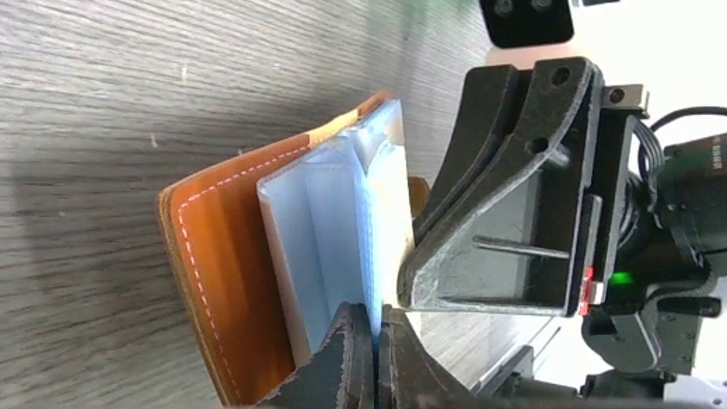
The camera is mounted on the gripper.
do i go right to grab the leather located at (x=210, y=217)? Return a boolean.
False
